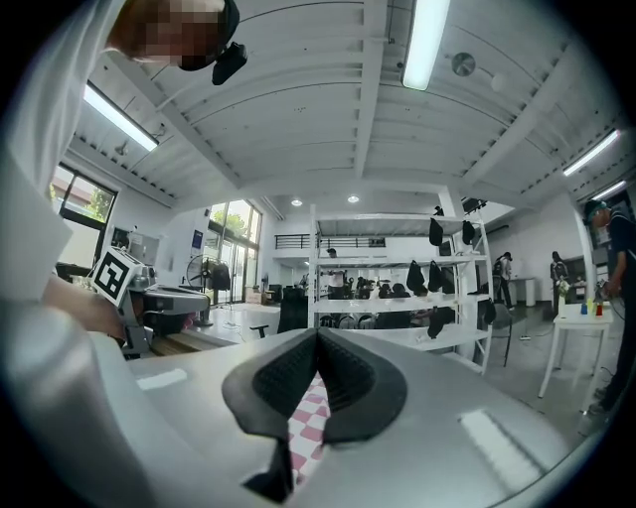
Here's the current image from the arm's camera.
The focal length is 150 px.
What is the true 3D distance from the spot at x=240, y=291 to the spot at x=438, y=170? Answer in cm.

I'd say 636.2 centimetres.

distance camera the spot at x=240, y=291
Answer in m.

The spot at x=240, y=291 sits about 5.102 metres away.

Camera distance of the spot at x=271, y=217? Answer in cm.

It's 666.5 centimetres away.

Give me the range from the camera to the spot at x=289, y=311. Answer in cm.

Depth: 170.5 centimetres.

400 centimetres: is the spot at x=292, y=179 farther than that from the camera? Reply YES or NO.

NO

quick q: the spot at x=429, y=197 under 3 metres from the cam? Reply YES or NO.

NO

